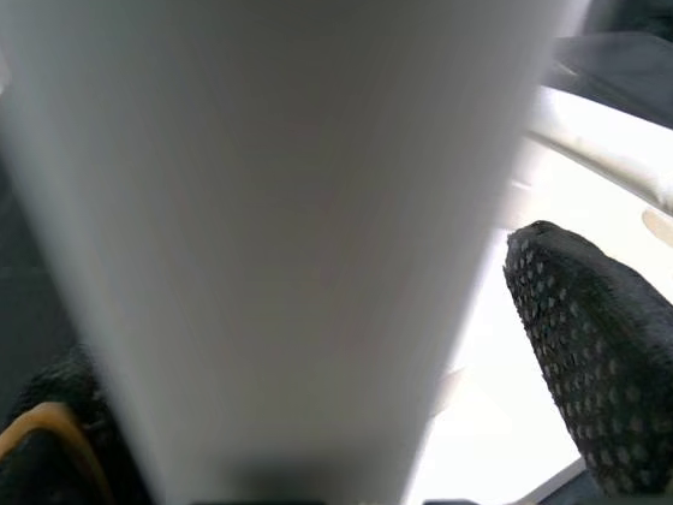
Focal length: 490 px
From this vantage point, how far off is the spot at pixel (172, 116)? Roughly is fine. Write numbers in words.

four centimetres

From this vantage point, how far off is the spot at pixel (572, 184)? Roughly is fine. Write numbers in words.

thirty-four centimetres

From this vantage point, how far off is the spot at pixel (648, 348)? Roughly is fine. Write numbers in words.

six centimetres

